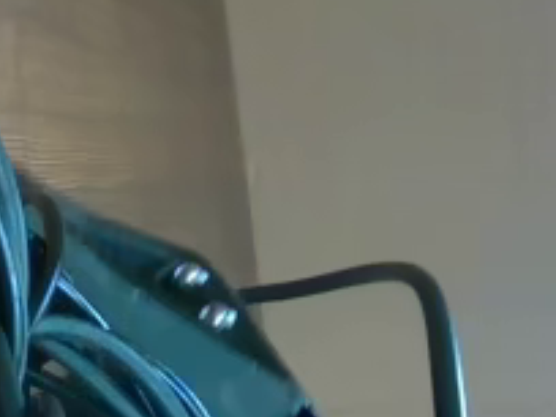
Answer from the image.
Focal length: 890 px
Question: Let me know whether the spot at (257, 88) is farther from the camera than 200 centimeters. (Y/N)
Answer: N.

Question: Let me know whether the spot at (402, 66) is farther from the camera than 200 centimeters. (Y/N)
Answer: N.

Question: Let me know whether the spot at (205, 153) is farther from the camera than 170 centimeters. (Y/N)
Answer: N.

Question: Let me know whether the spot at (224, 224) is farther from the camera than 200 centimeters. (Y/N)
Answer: N.

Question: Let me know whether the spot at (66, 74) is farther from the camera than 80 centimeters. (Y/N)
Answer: N.

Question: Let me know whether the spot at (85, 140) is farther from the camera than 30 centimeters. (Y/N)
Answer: Y.

